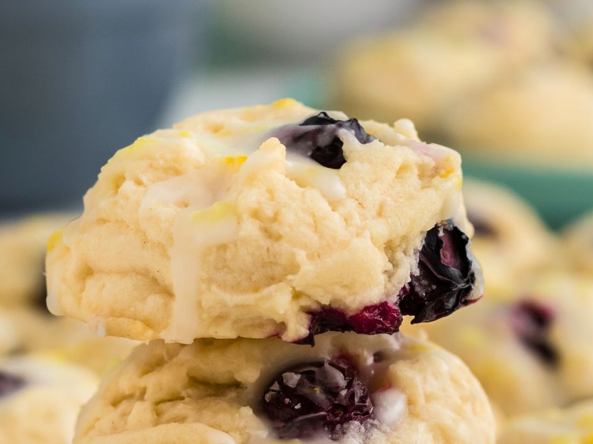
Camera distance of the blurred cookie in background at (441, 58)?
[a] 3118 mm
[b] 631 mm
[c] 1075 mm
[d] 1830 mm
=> [b]
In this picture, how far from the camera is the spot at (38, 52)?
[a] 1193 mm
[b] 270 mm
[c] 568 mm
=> [c]
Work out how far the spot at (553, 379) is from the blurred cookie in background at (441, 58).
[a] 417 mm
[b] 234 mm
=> [b]
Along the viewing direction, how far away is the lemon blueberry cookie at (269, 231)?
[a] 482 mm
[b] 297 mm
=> [b]
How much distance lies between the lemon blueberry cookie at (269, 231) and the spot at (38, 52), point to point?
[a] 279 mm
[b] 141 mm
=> [a]
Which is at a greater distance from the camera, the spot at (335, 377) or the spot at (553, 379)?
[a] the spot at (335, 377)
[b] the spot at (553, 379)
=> [b]
